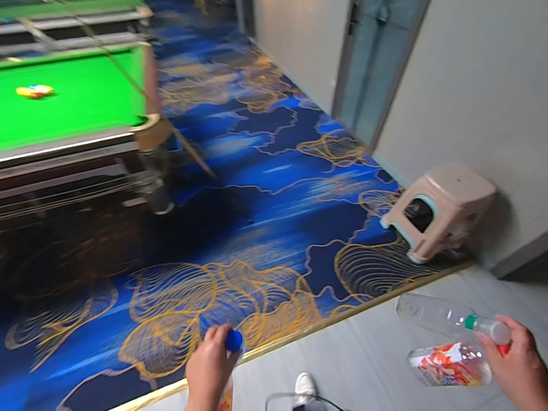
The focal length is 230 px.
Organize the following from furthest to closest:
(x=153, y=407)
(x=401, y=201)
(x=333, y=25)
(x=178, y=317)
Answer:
(x=333, y=25) > (x=401, y=201) > (x=178, y=317) > (x=153, y=407)

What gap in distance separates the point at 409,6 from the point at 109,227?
2638 millimetres

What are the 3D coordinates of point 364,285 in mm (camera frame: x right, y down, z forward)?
(562, 497, 1460)

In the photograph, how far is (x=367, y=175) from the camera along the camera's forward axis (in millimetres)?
2022

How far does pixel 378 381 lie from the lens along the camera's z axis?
3.739ft

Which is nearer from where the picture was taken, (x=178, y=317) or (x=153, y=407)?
(x=153, y=407)

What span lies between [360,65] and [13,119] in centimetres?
266.5

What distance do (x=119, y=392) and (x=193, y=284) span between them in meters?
0.599

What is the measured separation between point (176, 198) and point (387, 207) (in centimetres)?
167.2

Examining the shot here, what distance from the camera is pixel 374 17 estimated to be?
1.775 metres

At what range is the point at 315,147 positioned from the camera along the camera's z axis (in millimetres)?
2375

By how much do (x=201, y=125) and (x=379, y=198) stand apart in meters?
2.043

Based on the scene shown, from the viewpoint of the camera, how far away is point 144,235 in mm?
1767

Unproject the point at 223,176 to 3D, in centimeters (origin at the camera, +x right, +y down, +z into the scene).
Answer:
(-42.1, -23.9, 194.4)

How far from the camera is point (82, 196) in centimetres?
152.9

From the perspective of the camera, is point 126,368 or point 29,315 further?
point 29,315

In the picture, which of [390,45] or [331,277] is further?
[390,45]

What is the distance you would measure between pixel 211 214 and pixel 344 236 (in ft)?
3.237

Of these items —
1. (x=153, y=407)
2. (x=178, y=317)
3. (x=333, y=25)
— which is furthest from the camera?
(x=333, y=25)

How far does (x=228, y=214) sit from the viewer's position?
5.828 ft

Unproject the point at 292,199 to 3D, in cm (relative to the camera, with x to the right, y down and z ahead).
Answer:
(14.9, -4.6, 192.7)

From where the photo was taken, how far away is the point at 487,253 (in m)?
1.414

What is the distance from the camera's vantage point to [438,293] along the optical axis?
1428 mm
